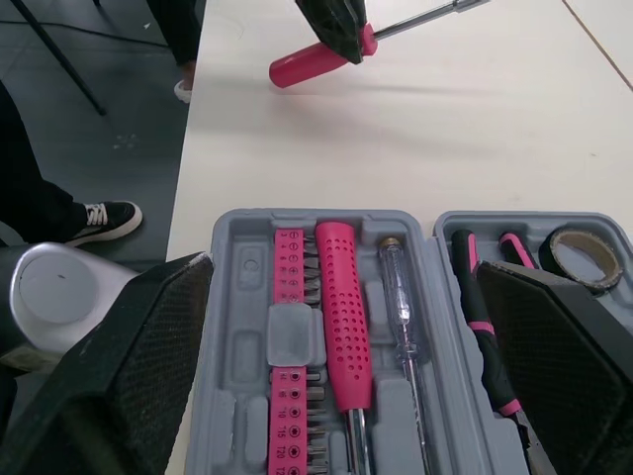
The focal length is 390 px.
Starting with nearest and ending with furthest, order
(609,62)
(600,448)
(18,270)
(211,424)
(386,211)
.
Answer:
(600,448), (211,424), (386,211), (18,270), (609,62)

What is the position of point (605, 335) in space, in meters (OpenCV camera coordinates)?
(0.046, 0.015, 0.061)

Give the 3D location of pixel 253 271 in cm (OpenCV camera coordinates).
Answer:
(-3.5, 1.8, 21.3)

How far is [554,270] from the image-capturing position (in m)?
0.223

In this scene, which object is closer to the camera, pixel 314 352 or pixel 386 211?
pixel 314 352

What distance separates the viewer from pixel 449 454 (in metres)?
0.164

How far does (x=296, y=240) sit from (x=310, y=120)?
11.4 cm

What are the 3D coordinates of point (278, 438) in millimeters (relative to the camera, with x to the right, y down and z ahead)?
(-16, 84, 162)

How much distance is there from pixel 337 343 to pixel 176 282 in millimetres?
121

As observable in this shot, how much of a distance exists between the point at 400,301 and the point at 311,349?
0.179ft

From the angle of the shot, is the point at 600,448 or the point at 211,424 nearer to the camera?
the point at 600,448

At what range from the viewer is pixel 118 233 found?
3.393 ft

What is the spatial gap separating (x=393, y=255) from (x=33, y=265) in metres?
0.248

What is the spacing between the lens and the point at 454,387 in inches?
6.94

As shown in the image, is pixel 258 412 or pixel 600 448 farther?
pixel 258 412

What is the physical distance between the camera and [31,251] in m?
0.274

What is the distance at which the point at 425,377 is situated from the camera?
7.13 inches

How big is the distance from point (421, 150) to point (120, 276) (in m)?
0.269

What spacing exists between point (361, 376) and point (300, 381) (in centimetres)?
2.8

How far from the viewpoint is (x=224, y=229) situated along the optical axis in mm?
219

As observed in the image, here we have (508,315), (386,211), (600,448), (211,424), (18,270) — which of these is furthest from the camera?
(18,270)

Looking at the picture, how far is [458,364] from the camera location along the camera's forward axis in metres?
0.182

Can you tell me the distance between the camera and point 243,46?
1.103 feet
